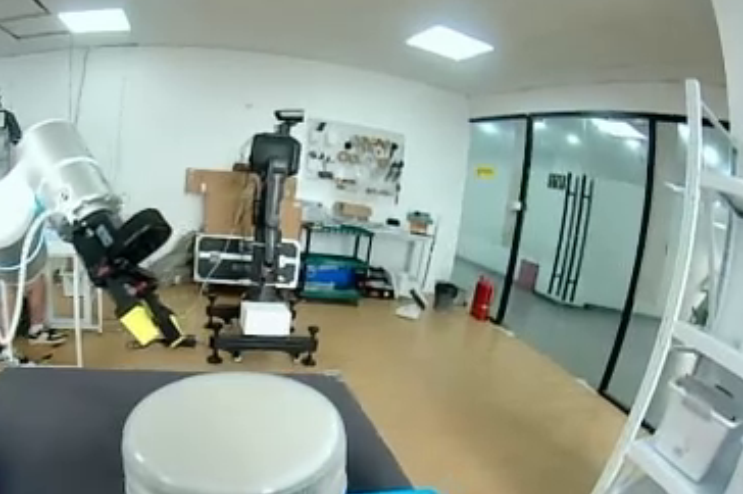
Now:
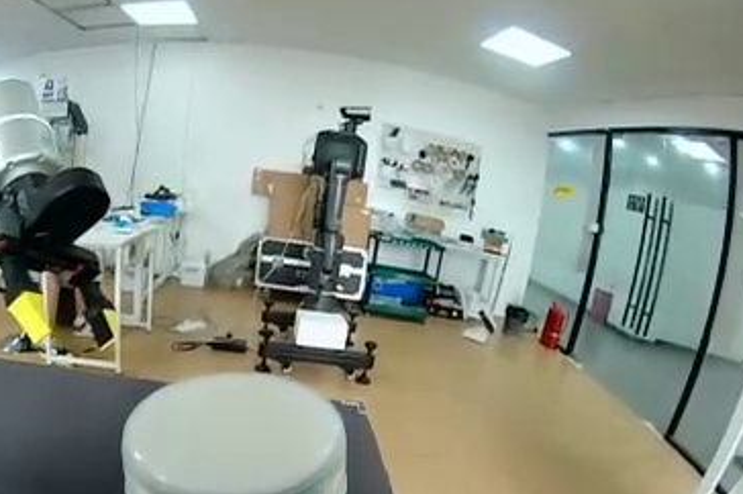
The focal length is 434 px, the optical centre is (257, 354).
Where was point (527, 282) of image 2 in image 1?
[454, 259]
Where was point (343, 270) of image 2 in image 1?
[281, 261]
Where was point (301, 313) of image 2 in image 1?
[245, 305]
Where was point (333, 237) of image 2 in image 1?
[273, 232]
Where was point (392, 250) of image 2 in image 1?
[323, 238]
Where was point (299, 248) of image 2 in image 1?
[236, 242]
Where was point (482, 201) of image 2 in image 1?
[407, 186]
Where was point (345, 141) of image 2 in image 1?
[281, 142]
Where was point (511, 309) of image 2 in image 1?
[440, 285]
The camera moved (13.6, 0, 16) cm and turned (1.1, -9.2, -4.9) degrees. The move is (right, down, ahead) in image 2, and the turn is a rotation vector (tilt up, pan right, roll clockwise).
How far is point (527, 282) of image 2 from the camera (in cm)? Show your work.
Match in image 1: (454, 259)
Lens distortion: too large to triangulate
Estimated depth ≈ 416.2 cm
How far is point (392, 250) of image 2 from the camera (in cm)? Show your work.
Match in image 1: (323, 238)
Lens distortion: too large to triangulate
Estimated depth ≈ 399.3 cm
